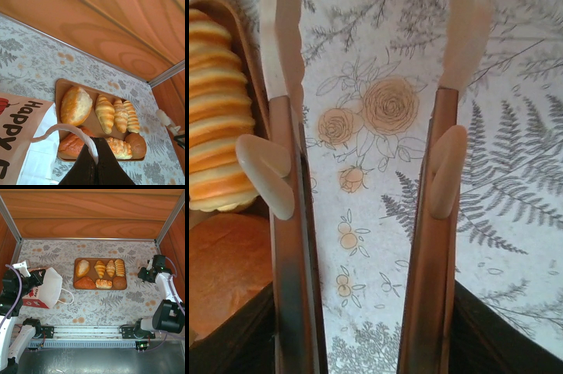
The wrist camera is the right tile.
> Which is the more faraway one, the point at column 378, row 93 or the round bun @ column 218, row 269?
point at column 378, row 93
> Please report the distance between the lens and the ridged pastry @ column 197, row 109. Give it in cm.
19.2
> Find the depth of the point at column 283, row 292. Give it in cm.
7.4
> I'd like the distance from the camera to the point at column 195, row 88. Give it in cm.
19.3
> Less than 38 centimetres from the camera: is that where the point at column 341, row 263 is?
yes
> Estimate the distance from the camera to the point at column 377, row 147. Give it in cm.
21.2
> Where along the depth axis is the point at column 231, row 140, counting from the camera? Give it in cm.
19.3
